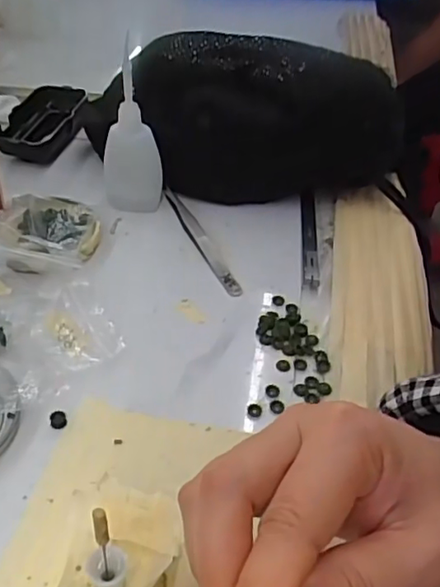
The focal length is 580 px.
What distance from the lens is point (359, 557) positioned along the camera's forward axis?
17.4cm

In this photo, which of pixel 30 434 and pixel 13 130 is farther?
pixel 13 130

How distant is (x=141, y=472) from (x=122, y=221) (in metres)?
0.22

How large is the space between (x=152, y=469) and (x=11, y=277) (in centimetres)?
15.8

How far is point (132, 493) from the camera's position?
0.793 ft

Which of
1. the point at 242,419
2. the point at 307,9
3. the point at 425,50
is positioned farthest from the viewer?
the point at 425,50

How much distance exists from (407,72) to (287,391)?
0.94 meters

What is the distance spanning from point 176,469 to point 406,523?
5.34 inches

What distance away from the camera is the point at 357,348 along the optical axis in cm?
35.0

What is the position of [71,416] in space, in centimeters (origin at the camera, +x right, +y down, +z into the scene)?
(-7.9, 6.5, 30.5)

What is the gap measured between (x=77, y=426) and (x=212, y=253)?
0.558 ft

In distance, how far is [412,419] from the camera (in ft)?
0.91

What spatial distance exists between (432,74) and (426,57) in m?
0.11

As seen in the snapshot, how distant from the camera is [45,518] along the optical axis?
266 millimetres

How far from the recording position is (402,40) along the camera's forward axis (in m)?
1.02

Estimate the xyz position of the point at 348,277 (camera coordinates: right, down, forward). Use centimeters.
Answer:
(8.8, -1.1, 40.5)

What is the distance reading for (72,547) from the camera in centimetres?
22.6

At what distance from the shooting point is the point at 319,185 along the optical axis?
477 mm

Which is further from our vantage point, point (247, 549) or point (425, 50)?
point (425, 50)

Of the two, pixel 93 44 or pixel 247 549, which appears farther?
pixel 93 44

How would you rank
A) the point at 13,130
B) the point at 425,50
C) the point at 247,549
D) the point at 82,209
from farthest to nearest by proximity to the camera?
1. the point at 425,50
2. the point at 13,130
3. the point at 82,209
4. the point at 247,549

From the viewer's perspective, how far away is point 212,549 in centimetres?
16.7

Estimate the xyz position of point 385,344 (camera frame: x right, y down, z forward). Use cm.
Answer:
(10.1, 3.1, 35.7)
